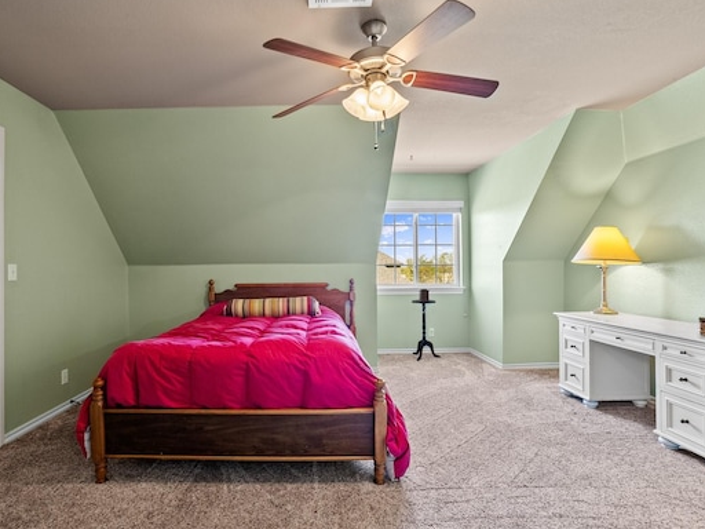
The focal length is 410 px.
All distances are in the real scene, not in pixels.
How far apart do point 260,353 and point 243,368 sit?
0.39 ft

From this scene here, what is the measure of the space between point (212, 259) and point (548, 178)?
3313 mm

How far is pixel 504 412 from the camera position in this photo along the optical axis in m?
3.15

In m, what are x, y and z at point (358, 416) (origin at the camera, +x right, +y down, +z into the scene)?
(0.03, 0.79, 2.11)

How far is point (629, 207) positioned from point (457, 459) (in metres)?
2.76

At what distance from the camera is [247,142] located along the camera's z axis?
334 centimetres

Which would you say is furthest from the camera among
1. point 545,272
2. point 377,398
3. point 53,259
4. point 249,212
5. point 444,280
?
point 444,280

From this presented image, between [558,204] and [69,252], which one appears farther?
[558,204]

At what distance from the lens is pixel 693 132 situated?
9.39 ft

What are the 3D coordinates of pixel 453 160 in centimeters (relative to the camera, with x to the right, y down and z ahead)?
(114, -117, 463)

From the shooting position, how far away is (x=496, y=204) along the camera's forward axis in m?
4.56

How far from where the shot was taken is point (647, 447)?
2545mm

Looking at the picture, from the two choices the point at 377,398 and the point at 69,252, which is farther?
the point at 69,252

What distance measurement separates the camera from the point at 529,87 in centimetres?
282

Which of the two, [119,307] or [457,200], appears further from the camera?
[457,200]

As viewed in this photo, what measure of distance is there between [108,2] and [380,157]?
214 cm

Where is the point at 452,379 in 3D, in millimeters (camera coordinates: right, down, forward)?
(993, 1146, 4045)

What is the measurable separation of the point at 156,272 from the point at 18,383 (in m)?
1.62

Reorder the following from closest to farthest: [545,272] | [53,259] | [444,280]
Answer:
[53,259] < [545,272] < [444,280]

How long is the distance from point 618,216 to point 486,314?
1.71 m

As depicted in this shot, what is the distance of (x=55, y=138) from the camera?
316 cm

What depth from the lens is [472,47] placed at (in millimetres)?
2306

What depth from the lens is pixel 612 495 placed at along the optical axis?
2000 millimetres
